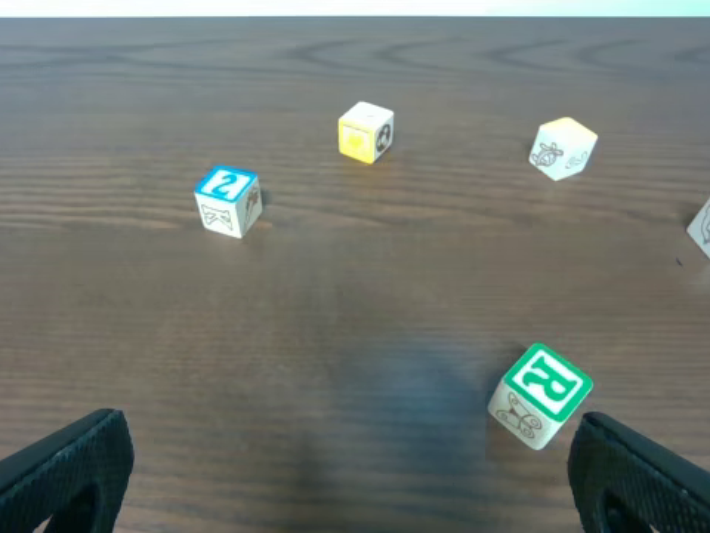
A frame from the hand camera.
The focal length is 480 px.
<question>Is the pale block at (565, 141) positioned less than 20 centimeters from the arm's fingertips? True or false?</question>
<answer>False.</answer>
